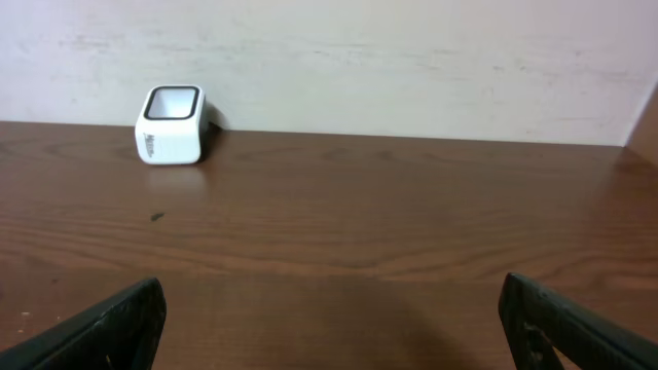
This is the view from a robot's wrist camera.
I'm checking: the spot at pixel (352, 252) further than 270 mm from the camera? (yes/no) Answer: Yes
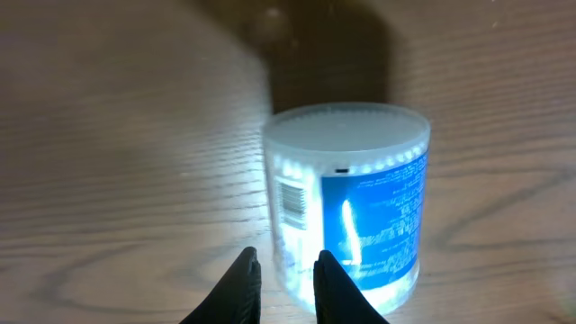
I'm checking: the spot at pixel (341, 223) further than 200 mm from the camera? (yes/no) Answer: No
